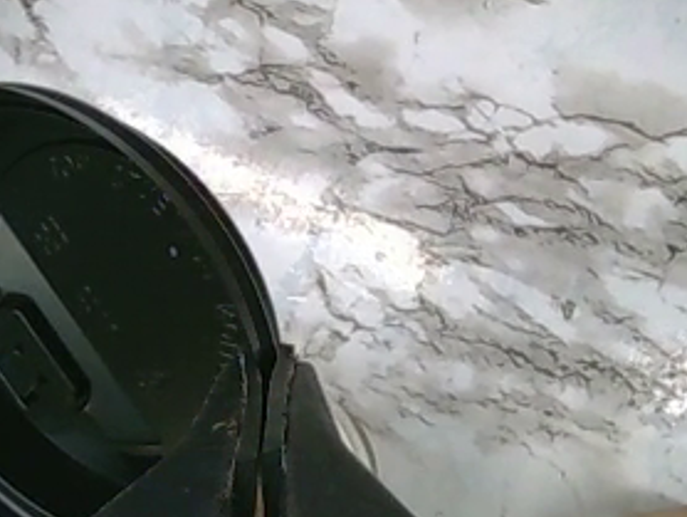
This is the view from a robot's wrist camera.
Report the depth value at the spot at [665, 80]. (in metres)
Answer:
0.36 metres
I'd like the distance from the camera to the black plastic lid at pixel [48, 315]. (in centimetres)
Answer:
18 centimetres
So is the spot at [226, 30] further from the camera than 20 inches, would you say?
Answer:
no
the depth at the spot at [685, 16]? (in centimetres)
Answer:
36 centimetres
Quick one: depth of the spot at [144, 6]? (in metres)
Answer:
0.40 metres
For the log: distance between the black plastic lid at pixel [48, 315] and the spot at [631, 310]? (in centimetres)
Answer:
24 centimetres
